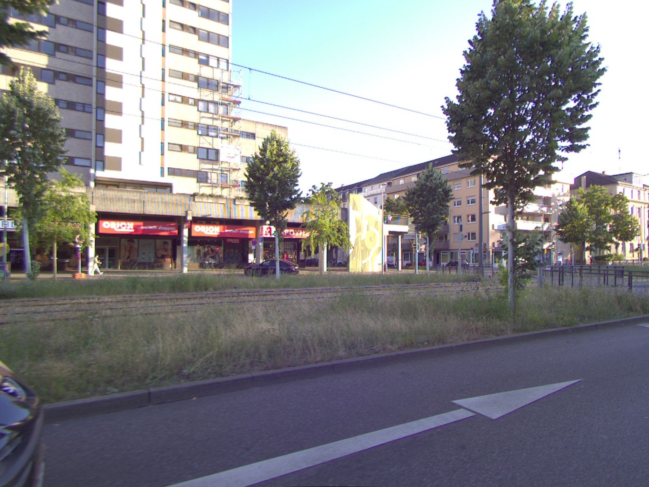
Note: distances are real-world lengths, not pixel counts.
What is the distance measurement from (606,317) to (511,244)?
2293 mm

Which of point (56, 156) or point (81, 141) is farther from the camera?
point (81, 141)

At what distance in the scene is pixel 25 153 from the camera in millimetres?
13981

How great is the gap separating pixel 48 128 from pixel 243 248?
31.0 meters

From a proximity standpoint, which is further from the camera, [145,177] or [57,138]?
[145,177]

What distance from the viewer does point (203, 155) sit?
169 feet

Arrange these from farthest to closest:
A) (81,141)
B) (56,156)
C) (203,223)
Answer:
(81,141)
(203,223)
(56,156)

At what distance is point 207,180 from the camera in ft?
160

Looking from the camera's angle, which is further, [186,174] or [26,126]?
[186,174]

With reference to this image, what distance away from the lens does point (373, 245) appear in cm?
4530

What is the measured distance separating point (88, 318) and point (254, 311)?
307 centimetres

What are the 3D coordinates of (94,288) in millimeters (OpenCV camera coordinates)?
(-7736, 1459, 13625)

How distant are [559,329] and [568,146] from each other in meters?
3.55

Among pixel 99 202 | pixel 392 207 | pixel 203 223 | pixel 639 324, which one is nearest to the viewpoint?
pixel 639 324

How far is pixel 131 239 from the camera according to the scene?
128 ft

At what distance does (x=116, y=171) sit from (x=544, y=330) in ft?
130

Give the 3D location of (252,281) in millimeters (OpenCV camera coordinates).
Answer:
(-3097, 1599, 17345)

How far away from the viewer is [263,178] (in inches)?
739

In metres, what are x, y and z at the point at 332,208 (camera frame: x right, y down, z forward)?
(0.72, -3.02, 36.37)

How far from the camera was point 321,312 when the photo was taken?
6.87 meters

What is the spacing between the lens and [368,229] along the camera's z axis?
1772 inches

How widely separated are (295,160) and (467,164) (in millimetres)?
11775

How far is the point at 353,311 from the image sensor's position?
24.2 ft
